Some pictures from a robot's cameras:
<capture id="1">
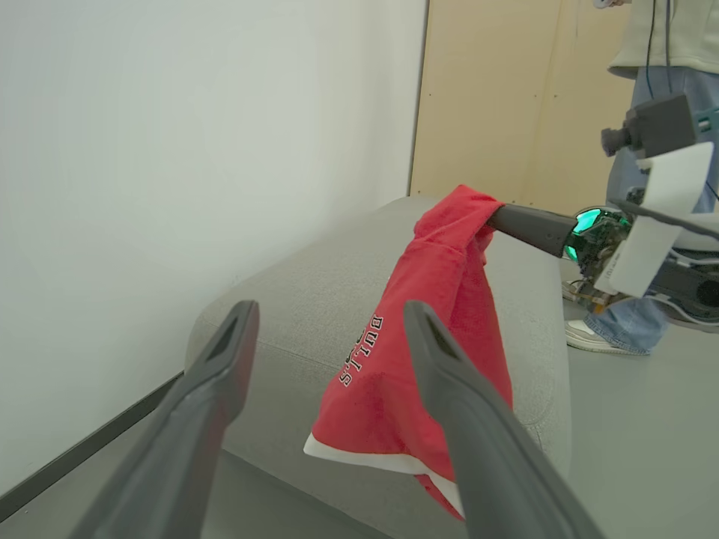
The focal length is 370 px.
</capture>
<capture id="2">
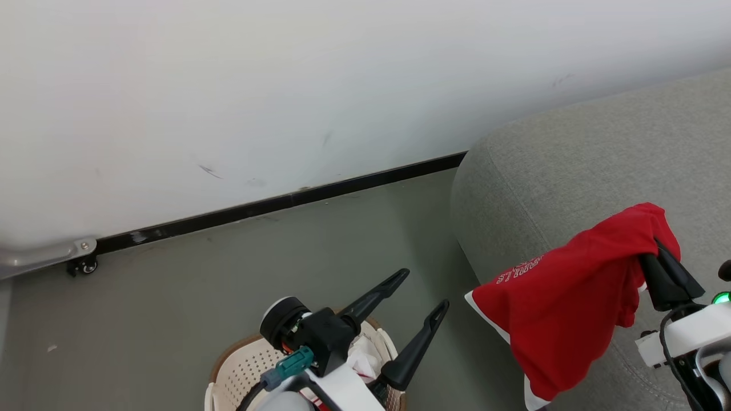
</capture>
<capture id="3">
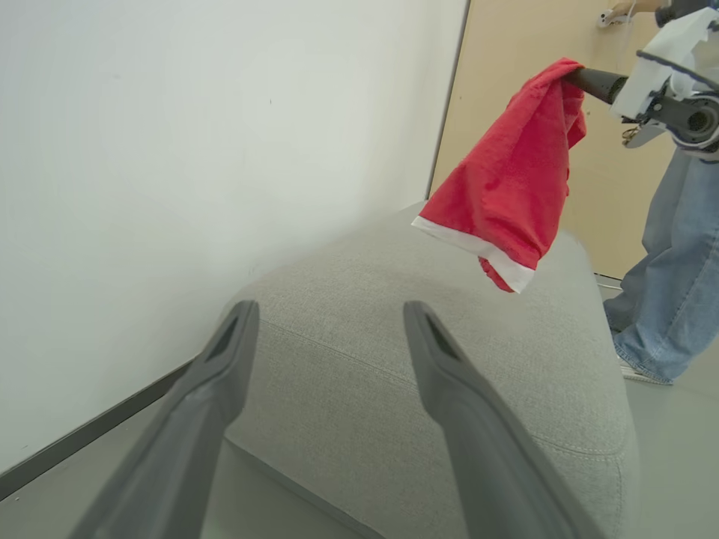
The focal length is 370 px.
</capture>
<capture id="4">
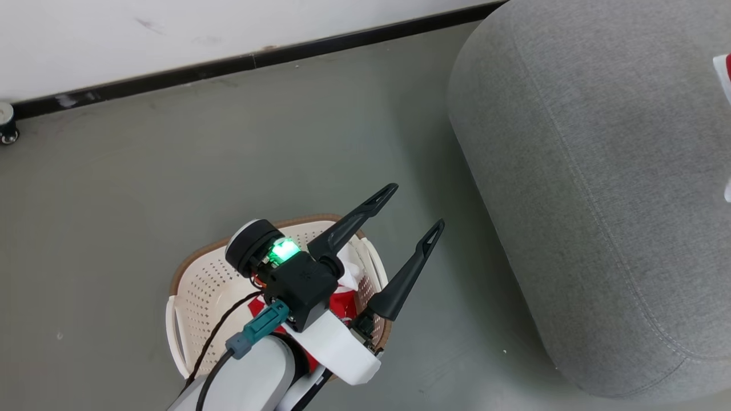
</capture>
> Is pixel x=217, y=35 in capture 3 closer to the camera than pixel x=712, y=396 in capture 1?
yes
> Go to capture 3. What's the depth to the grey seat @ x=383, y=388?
419 mm
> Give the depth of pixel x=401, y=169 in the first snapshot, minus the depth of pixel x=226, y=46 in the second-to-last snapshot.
1175 mm
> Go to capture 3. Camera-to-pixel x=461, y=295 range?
555 mm
